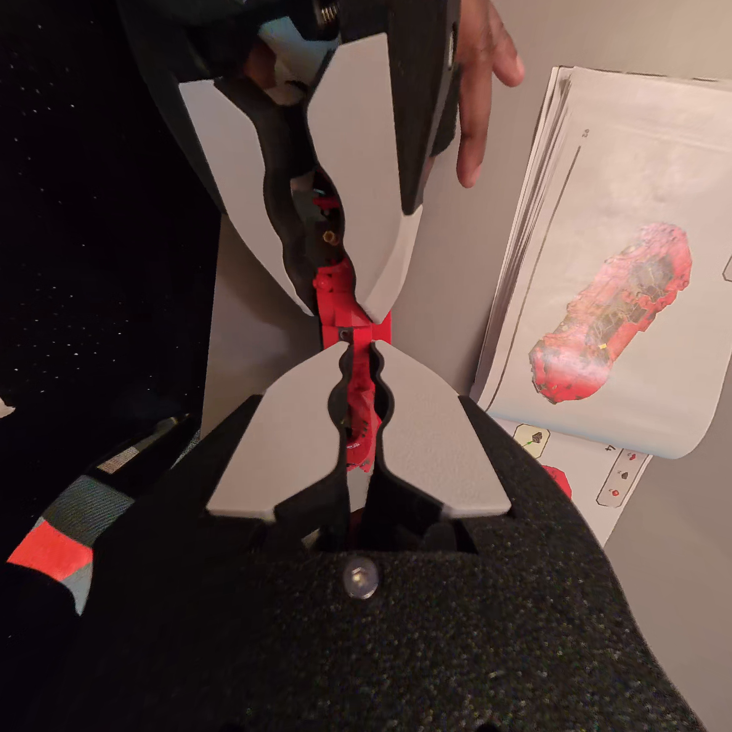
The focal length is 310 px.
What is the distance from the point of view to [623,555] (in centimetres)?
22.9

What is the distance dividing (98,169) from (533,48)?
0.249 metres

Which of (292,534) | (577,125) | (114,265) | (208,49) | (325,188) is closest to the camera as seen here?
(292,534)

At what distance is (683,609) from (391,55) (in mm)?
386

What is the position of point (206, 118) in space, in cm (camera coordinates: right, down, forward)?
(-5.2, -8.0, 10.0)

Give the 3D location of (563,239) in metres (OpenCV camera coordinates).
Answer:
(0.113, -0.072, 0.176)

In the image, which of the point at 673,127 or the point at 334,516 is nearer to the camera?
the point at 334,516

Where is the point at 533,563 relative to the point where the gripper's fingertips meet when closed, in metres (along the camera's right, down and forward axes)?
(0.032, 0.045, -0.089)

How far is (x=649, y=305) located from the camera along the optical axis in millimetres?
176

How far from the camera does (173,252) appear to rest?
219 mm

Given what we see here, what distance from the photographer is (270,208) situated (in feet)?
0.376

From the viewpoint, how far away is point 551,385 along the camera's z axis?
18.3 cm

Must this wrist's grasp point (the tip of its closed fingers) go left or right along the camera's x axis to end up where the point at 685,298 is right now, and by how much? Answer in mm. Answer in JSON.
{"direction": "right", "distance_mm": 183}

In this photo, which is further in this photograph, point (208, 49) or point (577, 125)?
point (577, 125)

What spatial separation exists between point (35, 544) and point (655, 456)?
1.581 m

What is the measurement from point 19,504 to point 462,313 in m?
0.313

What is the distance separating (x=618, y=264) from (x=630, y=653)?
7.64 inches

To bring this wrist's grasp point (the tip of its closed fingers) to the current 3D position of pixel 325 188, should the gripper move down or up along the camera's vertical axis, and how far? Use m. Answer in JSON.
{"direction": "up", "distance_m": 0.073}

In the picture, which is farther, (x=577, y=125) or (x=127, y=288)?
(x=127, y=288)

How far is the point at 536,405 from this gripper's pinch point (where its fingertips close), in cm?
11.8

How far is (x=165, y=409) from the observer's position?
1.005 feet

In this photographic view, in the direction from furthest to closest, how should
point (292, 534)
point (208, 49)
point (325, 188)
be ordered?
point (325, 188), point (208, 49), point (292, 534)

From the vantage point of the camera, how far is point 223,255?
207 mm

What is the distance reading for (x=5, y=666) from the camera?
16.4 cm

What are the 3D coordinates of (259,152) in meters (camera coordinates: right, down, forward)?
(-0.035, -0.070, 0.101)

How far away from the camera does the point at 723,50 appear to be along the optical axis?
15.0 centimetres

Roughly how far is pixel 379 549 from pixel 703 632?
26.0 cm
